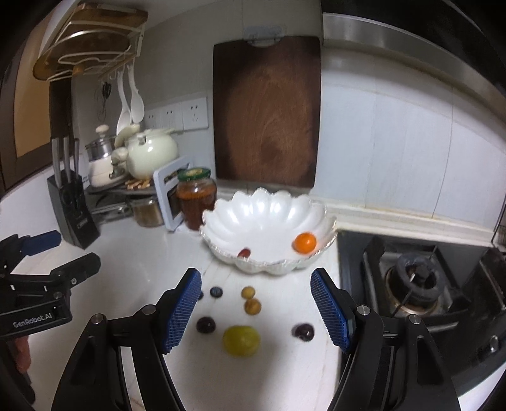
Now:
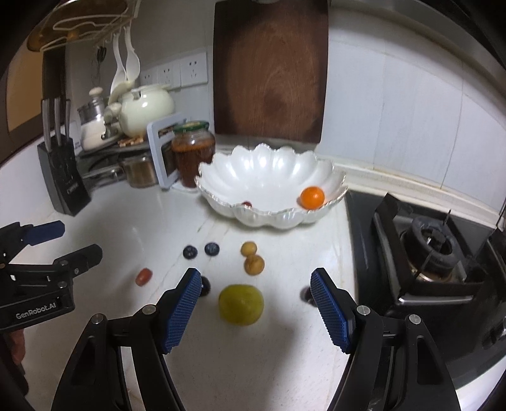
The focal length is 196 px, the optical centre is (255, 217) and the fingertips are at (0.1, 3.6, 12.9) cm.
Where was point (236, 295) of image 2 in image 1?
[237, 334]
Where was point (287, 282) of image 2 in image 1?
[281, 320]
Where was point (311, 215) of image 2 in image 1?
[303, 262]
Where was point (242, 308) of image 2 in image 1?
[242, 344]
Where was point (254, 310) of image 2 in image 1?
[252, 345]
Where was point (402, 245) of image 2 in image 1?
[386, 283]
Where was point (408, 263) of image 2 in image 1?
[392, 298]
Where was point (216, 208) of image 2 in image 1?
[219, 256]
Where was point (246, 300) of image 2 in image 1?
[245, 338]
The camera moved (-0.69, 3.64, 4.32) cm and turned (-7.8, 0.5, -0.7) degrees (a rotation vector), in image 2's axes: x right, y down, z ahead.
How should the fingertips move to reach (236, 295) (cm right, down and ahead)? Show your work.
Same point in image 1: (237, 334)
Lens distortion: too large to triangulate
Depth ~ 18.1 cm
Right of the camera ~ -1.9 cm
Down from the camera ~ 7.7 cm
From the fingertips = (right, down, depth) - fingertips = (-1.9, 7.7, 18.1) - (0.1, 3.6, 12.9) = (-2.0, 4.1, 5.2) cm
Would the fingertips close on that exact spot? no
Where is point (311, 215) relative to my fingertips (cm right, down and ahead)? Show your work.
Same point in image 1: (303, 262)
Lens distortion: too large to triangulate
Depth ~ 27.2 cm
Right of the camera ~ 8.0 cm
Down from the camera ~ -0.3 cm
From the fingertips = (right, down, depth) - fingertips = (8.0, -0.3, 27.2) - (0.1, 3.6, 12.9) = (7.9, -3.9, 14.3) cm
Would the fingertips close on that exact spot? no
